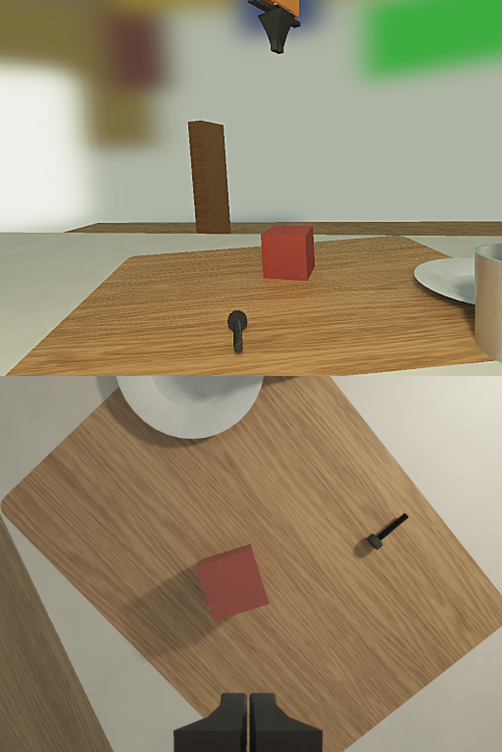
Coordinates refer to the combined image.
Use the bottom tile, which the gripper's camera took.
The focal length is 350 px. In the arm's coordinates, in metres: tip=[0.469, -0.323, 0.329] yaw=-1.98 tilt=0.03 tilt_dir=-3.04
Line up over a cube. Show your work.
Cube: at (232, 582)
Where the gripper would land: (245, 578)
Gap right in the image ≈ -0.014 m
Gap up in the image ≈ -0.004 m
Image right, in the arm's axes = (cos(yaw), sin(yaw)) = (cos(-1.98), sin(-1.98)) = (-0.398, -0.917)
Image up, in the arm's axes = (-sin(yaw), cos(yaw)) = (0.917, -0.398)
Move = gap right × image right + gap up × image up = -0.014 × (-0.398, -0.917) + (-0.004) × (0.917, -0.398) = (0.002, 0.014) m
Target = tip + move = (0.469, -0.323) + (0.002, 0.014) = (0.471, -0.309) m
Length of the move = √(0.002² + 0.014²) = 0.014 m
Lined up before the move (within 0.02 m)? 0.014 < 0.02, so yes
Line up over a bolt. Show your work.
Bolt: at (378, 538)
Where the gripper would land: (245, 578)
Gap right in the image ≈ 0.155 m
Gap up in the image ≈ 0.040 m
Image right, in the arm's axes = (cos(yaw), sin(yaw)) = (cos(-1.98), sin(-1.98)) = (-0.398, -0.917)
Image up, in the arm's axes = (-sin(yaw), cos(yaw)) = (0.917, -0.398)
Move = gap right × image right + gap up × image up = 0.155 × (-0.398, -0.917) + 0.040 × (0.917, -0.398) = (-0.025, -0.158) m
Target = tip + move = (0.469, -0.323) + (-0.025, -0.158) = (0.444, -0.481) m
Length of the move = √((-0.025)² + (-0.158)²) = 0.160 m
Lined up before the move (within 0.02 m)? 0.160 ≥ 0.02, so no
